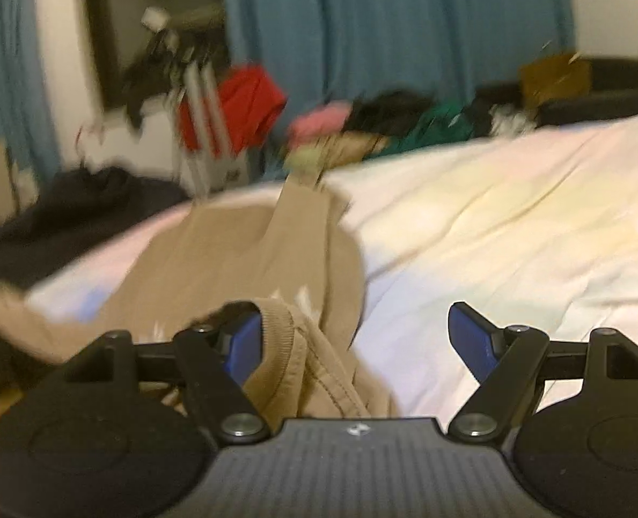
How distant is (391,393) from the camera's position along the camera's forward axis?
0.251m

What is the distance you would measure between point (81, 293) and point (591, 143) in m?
0.817

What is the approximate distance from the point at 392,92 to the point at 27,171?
1.716m

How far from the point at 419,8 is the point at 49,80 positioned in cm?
188.3

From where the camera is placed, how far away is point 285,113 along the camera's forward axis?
1.489m

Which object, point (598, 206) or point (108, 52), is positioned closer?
point (598, 206)

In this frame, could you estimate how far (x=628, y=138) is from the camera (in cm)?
54.0

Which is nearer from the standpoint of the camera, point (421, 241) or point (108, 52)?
point (421, 241)

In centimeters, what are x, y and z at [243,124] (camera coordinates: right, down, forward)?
(-25.5, -43.6, 125.0)

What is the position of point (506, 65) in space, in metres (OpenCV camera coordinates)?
(0.862, -0.892, 1.548)

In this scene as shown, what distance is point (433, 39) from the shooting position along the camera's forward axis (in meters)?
1.469

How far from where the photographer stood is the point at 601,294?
278 millimetres

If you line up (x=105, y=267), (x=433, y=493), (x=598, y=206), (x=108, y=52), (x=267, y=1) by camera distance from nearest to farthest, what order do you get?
1. (x=433, y=493)
2. (x=598, y=206)
3. (x=105, y=267)
4. (x=267, y=1)
5. (x=108, y=52)

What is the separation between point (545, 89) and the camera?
1.361 m

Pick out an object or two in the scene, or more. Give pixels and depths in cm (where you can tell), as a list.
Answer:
- tan garment [267, 252]
- pale bedspread [541, 226]: 39.2 cm

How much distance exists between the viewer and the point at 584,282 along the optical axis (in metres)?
0.300

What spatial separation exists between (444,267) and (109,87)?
1.992 m

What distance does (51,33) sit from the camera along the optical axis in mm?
1496
